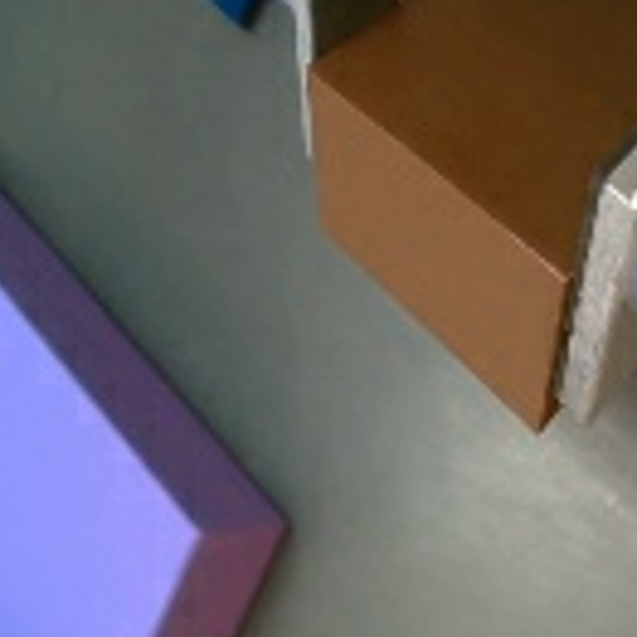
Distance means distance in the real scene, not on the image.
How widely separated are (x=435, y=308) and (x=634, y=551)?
110mm

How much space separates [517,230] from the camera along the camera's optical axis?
12.6 cm

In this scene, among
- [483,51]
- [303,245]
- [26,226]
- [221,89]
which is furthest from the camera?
[26,226]

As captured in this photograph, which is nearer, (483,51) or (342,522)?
(483,51)

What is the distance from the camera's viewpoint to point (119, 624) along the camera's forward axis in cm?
23.8

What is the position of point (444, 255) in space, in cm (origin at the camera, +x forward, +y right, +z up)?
(14.2, 2.4, 0.9)

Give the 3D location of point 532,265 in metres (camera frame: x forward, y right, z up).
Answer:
(0.124, 0.036, 0.007)

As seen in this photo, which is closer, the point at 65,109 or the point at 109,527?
the point at 109,527

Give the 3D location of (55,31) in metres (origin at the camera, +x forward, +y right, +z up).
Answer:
(0.356, -0.113, 0.094)

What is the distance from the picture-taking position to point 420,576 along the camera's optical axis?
247 mm

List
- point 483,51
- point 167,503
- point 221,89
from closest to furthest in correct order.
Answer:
point 483,51 → point 167,503 → point 221,89

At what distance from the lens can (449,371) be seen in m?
0.250

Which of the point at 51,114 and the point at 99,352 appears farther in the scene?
the point at 51,114

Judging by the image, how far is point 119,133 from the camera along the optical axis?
33.2 cm

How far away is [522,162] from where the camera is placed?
136mm

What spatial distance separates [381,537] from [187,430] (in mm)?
76

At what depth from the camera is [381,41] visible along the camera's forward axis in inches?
6.32

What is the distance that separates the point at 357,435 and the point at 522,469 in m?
0.059

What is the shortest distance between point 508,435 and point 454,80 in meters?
0.112

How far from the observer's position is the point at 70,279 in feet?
1.061

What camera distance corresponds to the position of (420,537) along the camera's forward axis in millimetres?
249

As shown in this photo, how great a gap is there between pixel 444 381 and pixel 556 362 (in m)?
0.121

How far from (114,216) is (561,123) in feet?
0.747
